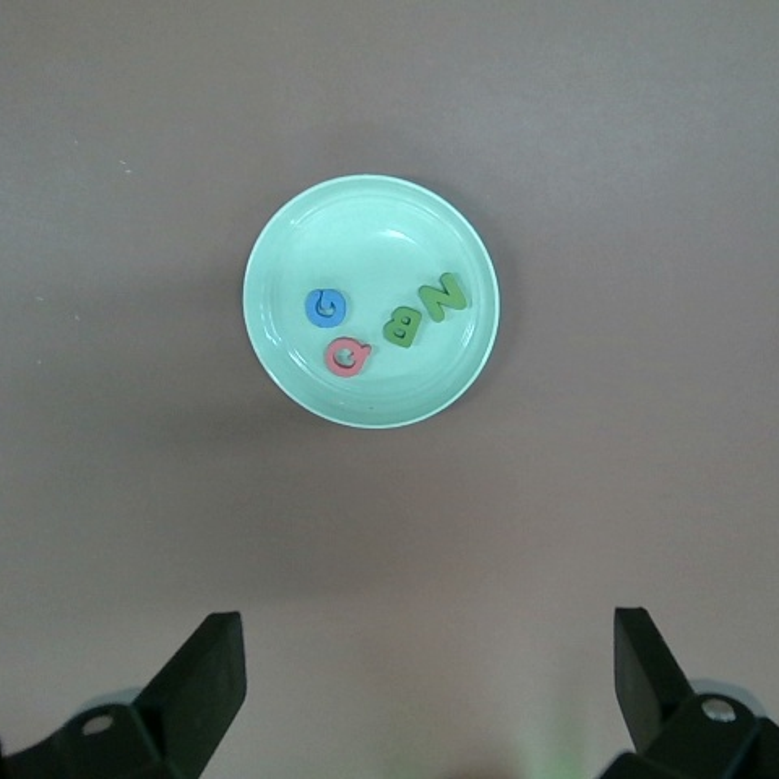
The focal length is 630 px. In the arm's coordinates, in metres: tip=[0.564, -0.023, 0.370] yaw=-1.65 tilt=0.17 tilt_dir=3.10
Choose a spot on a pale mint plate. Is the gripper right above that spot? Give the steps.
Pale mint plate: pixel (372, 292)
Where the gripper would land: (449, 338)
Error right in the picture ≈ -0.061 m
Error up in the picture ≈ 0.038 m
Picture right, in the arm's axes = (cos(yaw), sin(yaw)) = (cos(-1.65), sin(-1.65)) = (-0.079, -0.997)
Picture up, in the arm's axes = (-sin(yaw), cos(yaw)) = (0.997, -0.079)
Move = error right · picture right + error up · picture up = -0.061 · (-0.079, -0.997) + 0.038 · (0.997, -0.079) = (0.043, 0.058) m
Goal = tip + move = (0.564, -0.023) + (0.043, 0.058) = (0.607, 0.035) m
Distance to move = √(0.043² + 0.058²) = 0.072 m
Lined up (within 0.02 m)? 0.072 ≥ 0.02, so no
